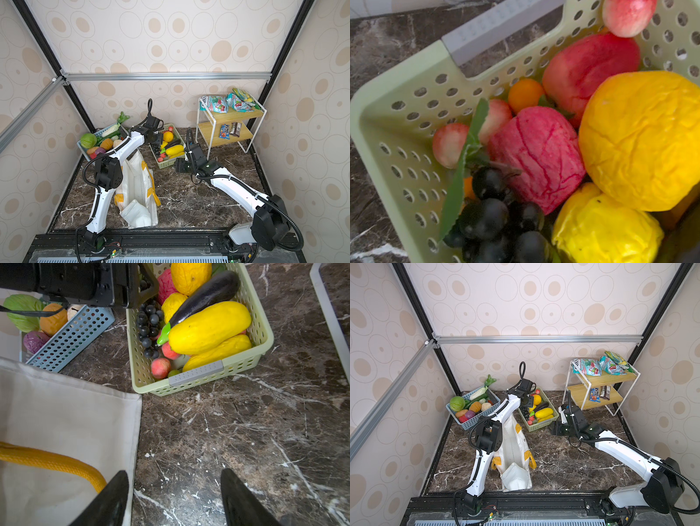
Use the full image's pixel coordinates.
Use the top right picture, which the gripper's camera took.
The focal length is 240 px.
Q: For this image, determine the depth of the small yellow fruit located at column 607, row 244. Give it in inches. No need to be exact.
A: 5 in
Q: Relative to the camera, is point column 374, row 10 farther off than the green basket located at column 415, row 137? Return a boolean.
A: true
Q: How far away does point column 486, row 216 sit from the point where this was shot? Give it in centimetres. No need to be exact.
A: 11 cm
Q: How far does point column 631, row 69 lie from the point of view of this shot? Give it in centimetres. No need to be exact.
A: 18 cm
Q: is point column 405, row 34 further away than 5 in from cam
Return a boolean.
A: true
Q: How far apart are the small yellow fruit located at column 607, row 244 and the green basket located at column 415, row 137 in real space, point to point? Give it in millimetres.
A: 151 mm
